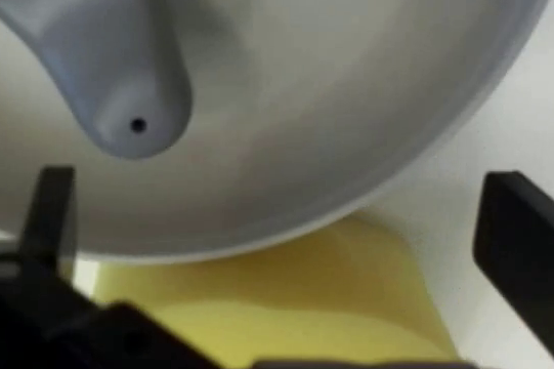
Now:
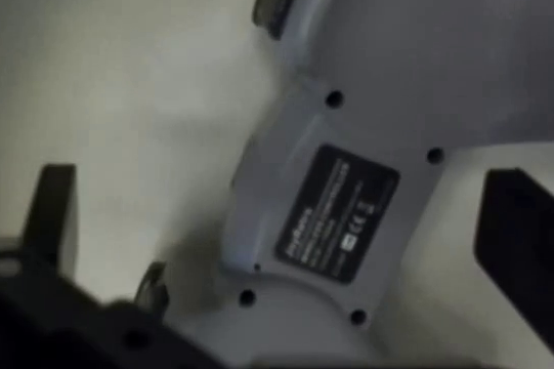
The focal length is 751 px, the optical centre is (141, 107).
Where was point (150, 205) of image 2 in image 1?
out of view
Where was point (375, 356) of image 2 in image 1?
out of view
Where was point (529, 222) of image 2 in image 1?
on the gripper
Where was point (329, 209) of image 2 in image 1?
out of view
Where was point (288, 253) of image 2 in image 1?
out of view
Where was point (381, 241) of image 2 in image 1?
out of view
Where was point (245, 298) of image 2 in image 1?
out of view
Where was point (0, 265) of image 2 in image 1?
on the gripper
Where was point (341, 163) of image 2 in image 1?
out of view
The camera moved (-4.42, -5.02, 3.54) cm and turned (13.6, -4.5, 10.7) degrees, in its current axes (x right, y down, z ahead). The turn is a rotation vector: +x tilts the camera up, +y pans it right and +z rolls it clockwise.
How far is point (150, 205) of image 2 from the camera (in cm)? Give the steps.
Same point in image 1: out of view, so can't triangulate
Estimated depth ≈ 21.1 cm
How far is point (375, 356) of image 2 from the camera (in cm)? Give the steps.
Same point in image 1: out of view, so can't triangulate
Estimated depth ≈ 17.9 cm
